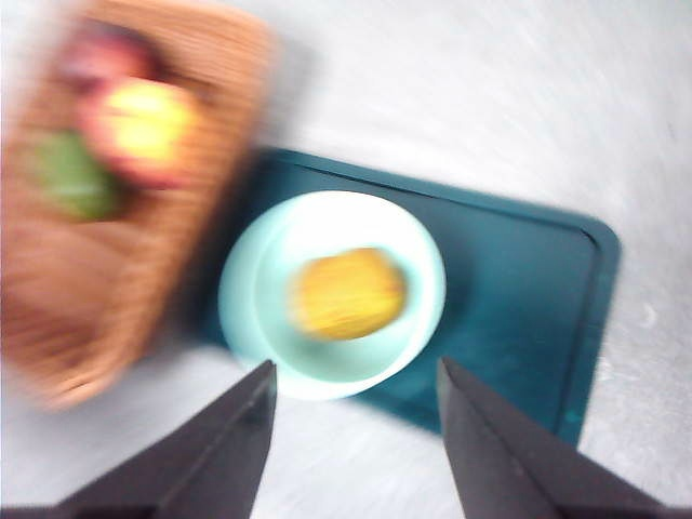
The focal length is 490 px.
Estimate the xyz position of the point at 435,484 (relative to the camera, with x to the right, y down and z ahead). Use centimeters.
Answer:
(4.8, 13.6, 29.4)

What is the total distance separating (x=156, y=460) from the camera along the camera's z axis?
0.078 metres

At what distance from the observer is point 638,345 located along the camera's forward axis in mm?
292

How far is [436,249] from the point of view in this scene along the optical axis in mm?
336

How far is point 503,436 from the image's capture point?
0.083 metres

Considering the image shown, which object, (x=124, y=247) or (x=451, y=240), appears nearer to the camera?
(x=451, y=240)

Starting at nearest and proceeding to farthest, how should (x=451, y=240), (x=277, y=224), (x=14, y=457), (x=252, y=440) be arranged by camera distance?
(x=252, y=440), (x=277, y=224), (x=451, y=240), (x=14, y=457)

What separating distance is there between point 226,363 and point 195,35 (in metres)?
0.248

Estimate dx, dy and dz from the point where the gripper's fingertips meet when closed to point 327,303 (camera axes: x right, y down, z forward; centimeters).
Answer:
(-1.7, -0.3, 16.6)

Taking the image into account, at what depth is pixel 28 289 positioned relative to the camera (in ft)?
1.278

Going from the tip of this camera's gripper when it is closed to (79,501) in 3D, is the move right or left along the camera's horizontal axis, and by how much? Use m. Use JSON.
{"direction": "left", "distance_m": 0.039}

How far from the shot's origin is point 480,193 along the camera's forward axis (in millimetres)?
339

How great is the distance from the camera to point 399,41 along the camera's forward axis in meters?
0.398

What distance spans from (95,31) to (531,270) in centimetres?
36.6

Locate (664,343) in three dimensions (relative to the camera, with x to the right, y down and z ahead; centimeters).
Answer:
(18.3, 5.0, 28.9)

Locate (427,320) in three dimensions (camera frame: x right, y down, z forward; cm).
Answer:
(4.1, 3.5, 27.3)

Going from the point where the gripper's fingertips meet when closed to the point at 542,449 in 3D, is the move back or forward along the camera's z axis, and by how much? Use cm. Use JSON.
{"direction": "back", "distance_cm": 4.4}

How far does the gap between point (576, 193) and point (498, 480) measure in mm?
289

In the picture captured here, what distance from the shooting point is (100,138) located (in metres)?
0.336

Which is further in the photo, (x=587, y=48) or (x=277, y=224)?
(x=587, y=48)

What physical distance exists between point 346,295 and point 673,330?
0.639 feet

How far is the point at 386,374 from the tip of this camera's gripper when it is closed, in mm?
153

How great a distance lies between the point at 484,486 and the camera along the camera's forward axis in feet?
0.293

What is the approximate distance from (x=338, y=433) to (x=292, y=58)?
0.303m

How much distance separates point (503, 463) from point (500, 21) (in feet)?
1.262

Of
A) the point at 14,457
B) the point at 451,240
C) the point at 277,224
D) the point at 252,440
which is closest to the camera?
the point at 252,440

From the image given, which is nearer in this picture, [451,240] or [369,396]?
[369,396]
